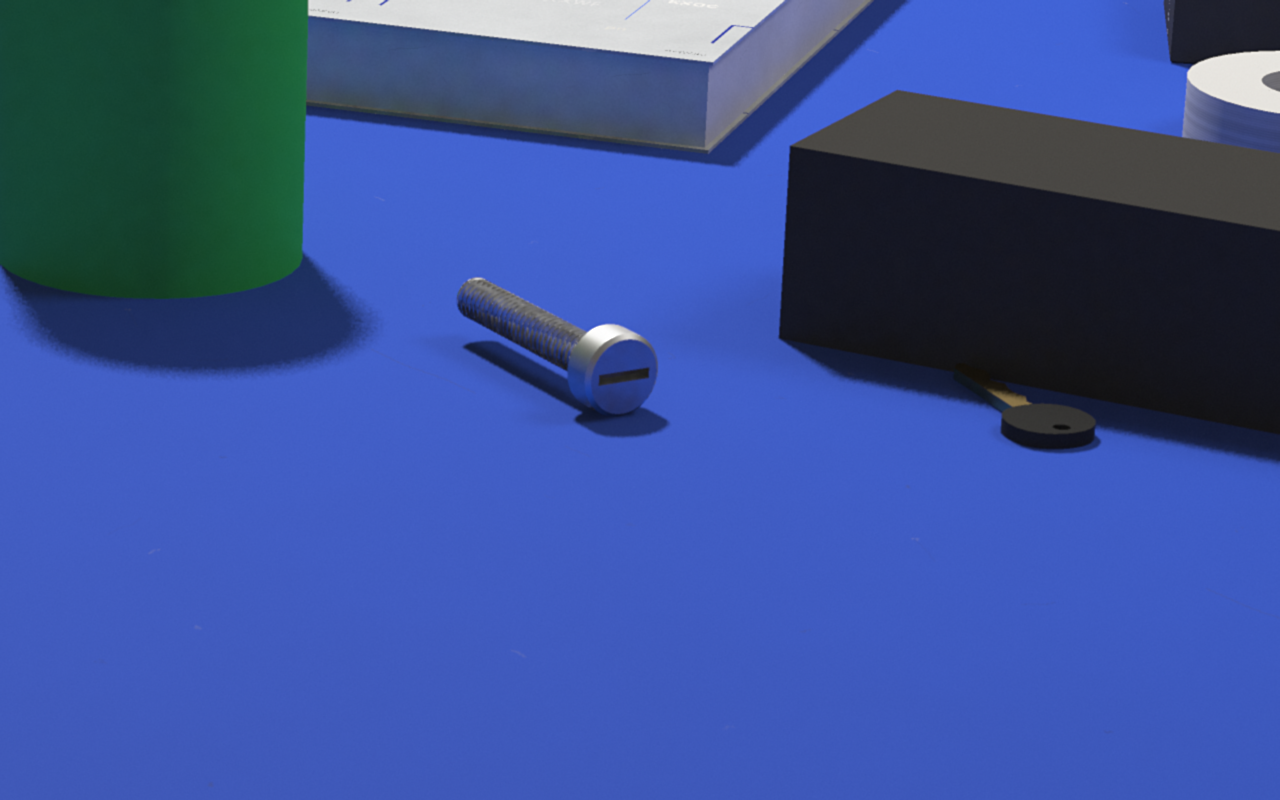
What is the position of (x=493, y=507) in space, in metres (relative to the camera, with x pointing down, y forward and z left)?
(0.022, 0.976, 0.030)

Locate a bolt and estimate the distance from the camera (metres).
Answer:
(589, 360), 1.027 metres

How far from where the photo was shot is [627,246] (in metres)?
1.159

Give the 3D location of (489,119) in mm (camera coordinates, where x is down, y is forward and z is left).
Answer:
(-74, 1260, 40)

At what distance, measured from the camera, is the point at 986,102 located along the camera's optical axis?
130.7 cm

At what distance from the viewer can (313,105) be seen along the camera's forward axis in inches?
50.02

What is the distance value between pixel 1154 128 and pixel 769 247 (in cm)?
16.9

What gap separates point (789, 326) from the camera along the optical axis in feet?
3.582

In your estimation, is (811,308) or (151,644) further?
(811,308)

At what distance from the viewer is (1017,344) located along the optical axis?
1067 millimetres

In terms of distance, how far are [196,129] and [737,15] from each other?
0.777ft

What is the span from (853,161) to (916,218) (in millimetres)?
19

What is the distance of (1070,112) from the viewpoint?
130.1 centimetres

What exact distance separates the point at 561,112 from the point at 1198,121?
169 mm

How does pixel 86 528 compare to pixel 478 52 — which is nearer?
pixel 86 528

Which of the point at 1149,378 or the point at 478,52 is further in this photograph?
the point at 478,52

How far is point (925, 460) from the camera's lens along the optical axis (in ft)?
3.336

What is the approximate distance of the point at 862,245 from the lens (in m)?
1.078
